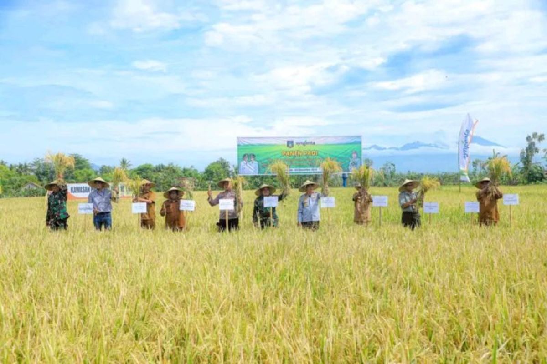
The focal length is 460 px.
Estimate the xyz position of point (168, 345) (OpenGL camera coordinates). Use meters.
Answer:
(-0.64, -1.00, -2.79)

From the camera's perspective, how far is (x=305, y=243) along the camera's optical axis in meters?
6.03

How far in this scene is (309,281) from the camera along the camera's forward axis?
3.81 meters

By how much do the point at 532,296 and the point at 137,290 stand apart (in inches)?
125

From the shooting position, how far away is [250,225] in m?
9.57

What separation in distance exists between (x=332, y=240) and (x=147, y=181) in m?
4.76

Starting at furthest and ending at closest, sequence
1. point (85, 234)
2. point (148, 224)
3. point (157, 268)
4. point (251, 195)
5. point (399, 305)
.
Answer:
point (251, 195)
point (148, 224)
point (85, 234)
point (157, 268)
point (399, 305)

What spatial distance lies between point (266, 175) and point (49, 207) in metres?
25.9

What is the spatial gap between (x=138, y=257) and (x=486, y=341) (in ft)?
12.4

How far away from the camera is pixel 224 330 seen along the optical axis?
2.99m

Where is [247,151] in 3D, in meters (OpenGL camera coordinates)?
(-1.85, 2.14, -32.09)

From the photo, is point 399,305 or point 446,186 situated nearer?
point 399,305

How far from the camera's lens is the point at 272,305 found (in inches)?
130

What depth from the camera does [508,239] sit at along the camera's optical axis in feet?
20.9

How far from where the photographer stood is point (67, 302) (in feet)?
11.5

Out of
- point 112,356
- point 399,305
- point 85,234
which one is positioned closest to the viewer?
point 112,356

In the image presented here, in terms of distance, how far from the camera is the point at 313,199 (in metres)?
8.60

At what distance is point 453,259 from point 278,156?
28236 mm

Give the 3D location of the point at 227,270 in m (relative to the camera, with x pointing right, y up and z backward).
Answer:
(-0.45, -0.87, -4.46)

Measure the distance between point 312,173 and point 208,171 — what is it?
1329 centimetres

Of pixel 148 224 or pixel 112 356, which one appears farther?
pixel 148 224

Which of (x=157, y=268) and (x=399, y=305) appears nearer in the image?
(x=399, y=305)

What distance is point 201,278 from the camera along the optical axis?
13.1ft
